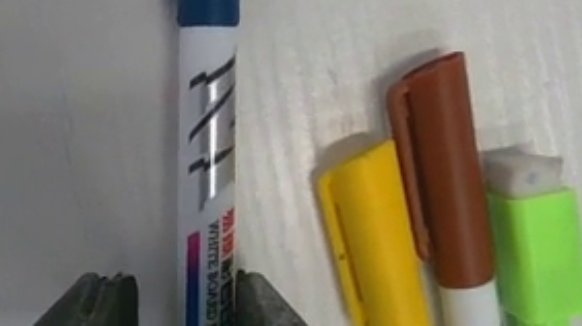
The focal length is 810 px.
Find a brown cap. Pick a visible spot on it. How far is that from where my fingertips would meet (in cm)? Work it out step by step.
Where the fingertips would meet: at (174, 290), depth ≈ 14.9 cm
Brown cap: at (432, 100), depth ≈ 13.7 cm
Ahead = object depth - fingertip depth = 13.7 - 14.9 = -1.2 cm
Right of the fingertips ≈ 4.4 cm
Down from the fingertips ≈ -3.4 cm
Distance = √(ahead² + right² + down²) = √((-1.2)² + 4.4² + (-3.4)²) = 5.7 cm
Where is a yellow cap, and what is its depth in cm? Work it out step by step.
Position in the image: (364, 203)
Edge pixels: (338, 268), (415, 252)
Apparent size = √((415 - 338)² + (268 - 252)²) = 79 px
Real size ≈ 1.4 cm
Distance from the camera = focal length · real size / apparent size = 810 · 1.4 / 79 = 14.4 cm
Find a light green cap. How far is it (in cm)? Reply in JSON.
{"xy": [537, 230], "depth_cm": 14.0}
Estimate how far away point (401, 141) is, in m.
0.141
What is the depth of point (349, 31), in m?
0.145
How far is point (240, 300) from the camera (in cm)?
12.9
